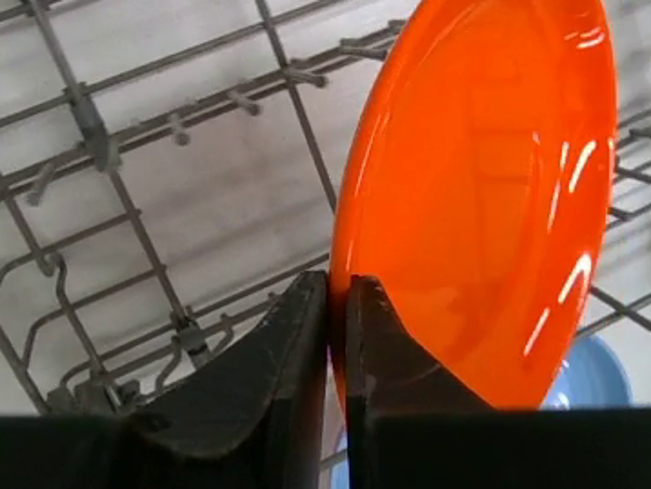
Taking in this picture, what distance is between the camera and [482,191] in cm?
21.8

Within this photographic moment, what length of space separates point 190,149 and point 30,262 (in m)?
0.095

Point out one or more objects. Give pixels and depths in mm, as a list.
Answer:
- small orange plate (486, 166): 215 mm
- dish rack (106, 128): 340 mm

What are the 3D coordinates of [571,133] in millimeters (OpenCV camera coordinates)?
(82, -37, 230)

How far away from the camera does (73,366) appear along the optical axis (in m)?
0.377

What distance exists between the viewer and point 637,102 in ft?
1.354

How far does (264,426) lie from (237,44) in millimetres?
297

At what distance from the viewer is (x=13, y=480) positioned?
34 millimetres

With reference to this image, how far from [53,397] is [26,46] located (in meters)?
0.165

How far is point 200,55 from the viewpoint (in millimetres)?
343

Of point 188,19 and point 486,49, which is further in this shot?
point 188,19

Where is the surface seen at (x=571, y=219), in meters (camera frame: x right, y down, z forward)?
(0.085, -0.009, 0.240)

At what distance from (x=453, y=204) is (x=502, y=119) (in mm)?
31

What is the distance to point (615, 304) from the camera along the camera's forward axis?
1.420ft

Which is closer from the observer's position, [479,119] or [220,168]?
[479,119]

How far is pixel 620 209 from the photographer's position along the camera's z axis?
434mm

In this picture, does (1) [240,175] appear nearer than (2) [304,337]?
No

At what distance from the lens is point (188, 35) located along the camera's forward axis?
13.31 inches
